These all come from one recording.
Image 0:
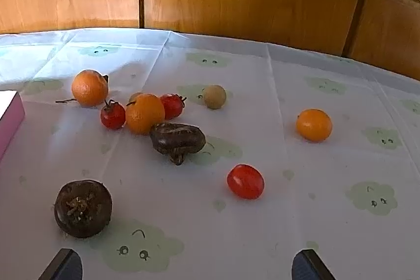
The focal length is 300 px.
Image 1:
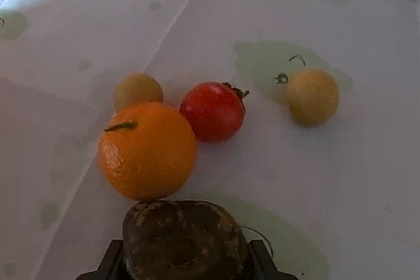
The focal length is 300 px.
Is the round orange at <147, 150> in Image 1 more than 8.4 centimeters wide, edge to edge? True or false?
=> False
